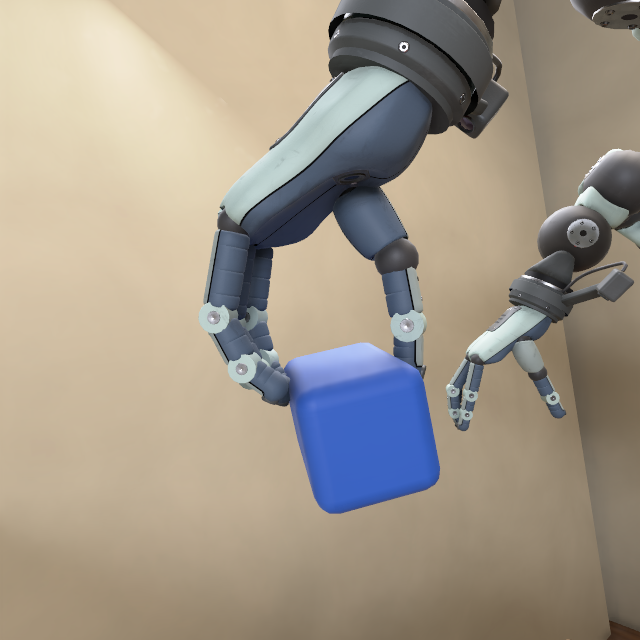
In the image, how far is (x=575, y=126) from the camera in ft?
5.205

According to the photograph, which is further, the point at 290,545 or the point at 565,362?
the point at 565,362

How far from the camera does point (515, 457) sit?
1.392 m

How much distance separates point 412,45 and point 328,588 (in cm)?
102.6

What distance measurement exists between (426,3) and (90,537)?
80.6cm

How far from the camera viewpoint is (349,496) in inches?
6.81

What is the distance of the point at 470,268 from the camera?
1346 millimetres

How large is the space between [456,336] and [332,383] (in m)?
1.164

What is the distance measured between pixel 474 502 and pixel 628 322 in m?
0.799

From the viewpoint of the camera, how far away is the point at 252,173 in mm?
181

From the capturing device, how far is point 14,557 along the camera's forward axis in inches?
26.05

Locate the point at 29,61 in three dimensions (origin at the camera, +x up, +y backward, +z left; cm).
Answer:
(39.6, -72.9, 44.4)

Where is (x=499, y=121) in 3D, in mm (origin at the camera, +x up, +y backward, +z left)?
(627, -1506, -567)

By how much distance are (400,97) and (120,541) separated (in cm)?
79.3

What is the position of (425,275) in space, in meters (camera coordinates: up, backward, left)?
(0.115, -1.229, -0.272)

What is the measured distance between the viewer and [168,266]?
0.829m

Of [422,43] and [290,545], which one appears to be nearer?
[422,43]

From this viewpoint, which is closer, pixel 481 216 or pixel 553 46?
pixel 481 216

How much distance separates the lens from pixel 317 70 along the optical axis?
42.26 inches

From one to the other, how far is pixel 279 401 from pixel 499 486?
1316 mm

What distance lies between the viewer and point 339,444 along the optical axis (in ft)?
0.560

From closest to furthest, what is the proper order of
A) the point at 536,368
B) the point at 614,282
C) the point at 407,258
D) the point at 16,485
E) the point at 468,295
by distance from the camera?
1. the point at 407,258
2. the point at 614,282
3. the point at 536,368
4. the point at 16,485
5. the point at 468,295

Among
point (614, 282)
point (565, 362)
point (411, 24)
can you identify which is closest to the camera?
point (411, 24)
